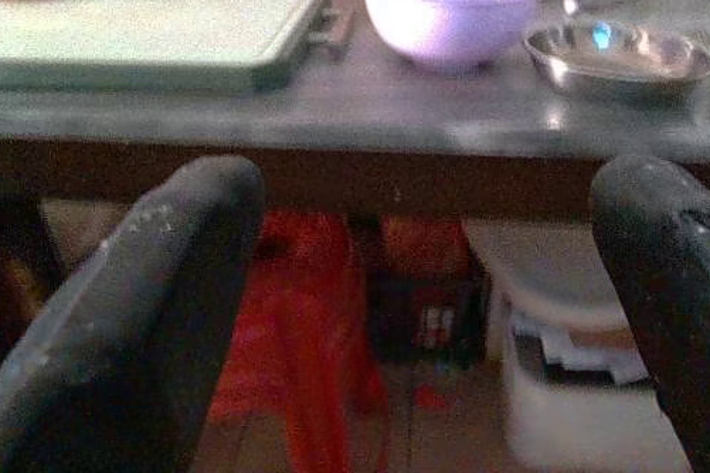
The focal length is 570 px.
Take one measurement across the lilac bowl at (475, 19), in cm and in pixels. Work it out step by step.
Physical size ≈ 12.4 cm
Endpoints: (372, 19), (533, 19)
Apparent size = 533 − 372 = 161 px
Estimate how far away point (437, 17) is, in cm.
39.8
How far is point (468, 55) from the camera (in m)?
0.430
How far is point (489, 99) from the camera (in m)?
0.403
